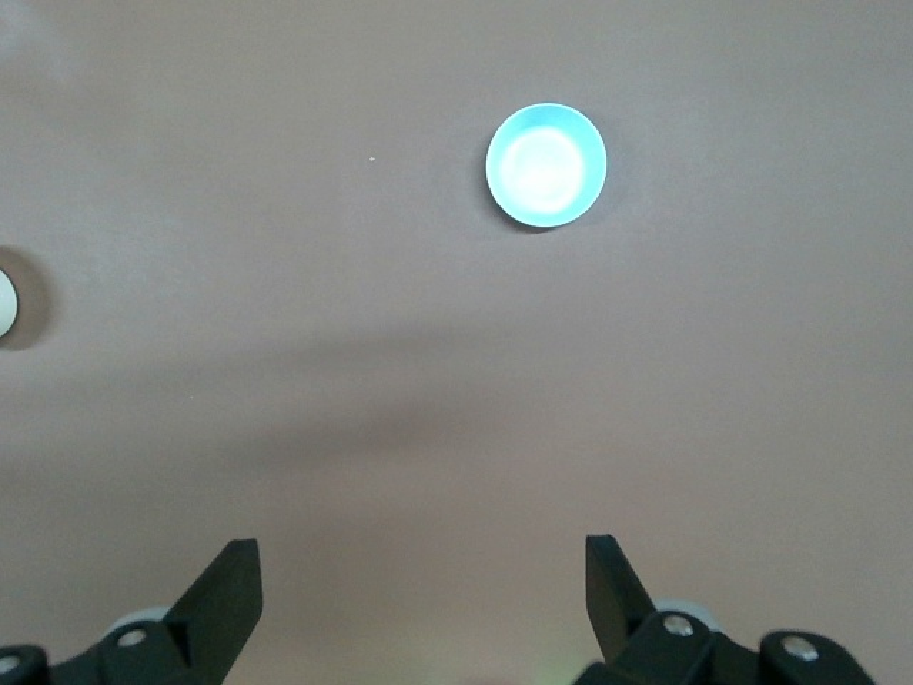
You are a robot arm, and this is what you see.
200 mm of clearance, enough for the blue bowl near [547, 163]? Return a boolean.
true
